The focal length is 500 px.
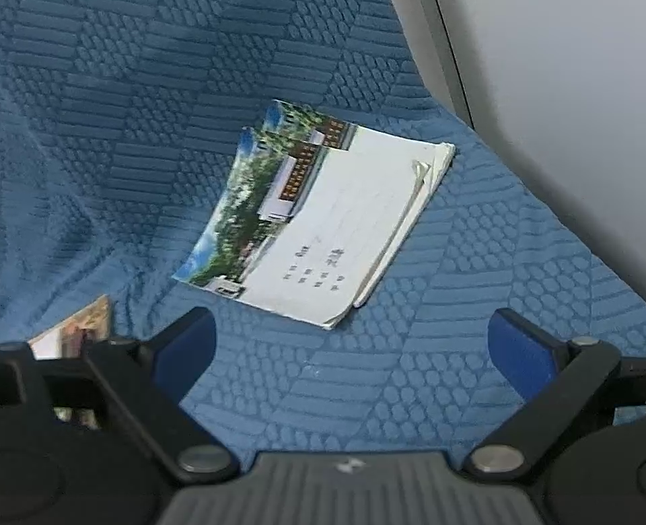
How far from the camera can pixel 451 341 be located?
1.007 feet

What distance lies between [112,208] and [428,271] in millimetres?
317

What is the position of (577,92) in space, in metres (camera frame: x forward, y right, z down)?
(0.376, 0.220, -0.143)

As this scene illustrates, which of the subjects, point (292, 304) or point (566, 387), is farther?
point (292, 304)

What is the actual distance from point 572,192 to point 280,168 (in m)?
0.312

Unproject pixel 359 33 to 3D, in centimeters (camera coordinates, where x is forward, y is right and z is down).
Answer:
(42.8, 3.3, -21.0)

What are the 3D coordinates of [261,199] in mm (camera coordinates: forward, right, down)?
(474, -59, -59)

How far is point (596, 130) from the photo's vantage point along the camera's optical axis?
1.250 ft

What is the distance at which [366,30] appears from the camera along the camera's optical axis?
42.5 centimetres

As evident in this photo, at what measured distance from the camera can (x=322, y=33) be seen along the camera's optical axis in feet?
1.400

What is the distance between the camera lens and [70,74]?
0.389 metres

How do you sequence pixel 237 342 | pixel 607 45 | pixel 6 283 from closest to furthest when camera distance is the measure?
pixel 607 45 → pixel 237 342 → pixel 6 283

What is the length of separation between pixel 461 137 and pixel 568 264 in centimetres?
17.3

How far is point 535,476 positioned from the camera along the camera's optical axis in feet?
0.194

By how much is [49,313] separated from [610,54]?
0.621 m

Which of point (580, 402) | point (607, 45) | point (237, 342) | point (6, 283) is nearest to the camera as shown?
point (580, 402)

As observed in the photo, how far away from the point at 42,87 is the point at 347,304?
33.2 centimetres

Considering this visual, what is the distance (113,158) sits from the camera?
448mm

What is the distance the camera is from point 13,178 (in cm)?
48.7

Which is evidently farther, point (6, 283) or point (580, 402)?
point (6, 283)

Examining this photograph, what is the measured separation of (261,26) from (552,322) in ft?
1.124

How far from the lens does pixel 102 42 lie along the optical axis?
1.254 feet

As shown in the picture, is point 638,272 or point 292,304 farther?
point 638,272
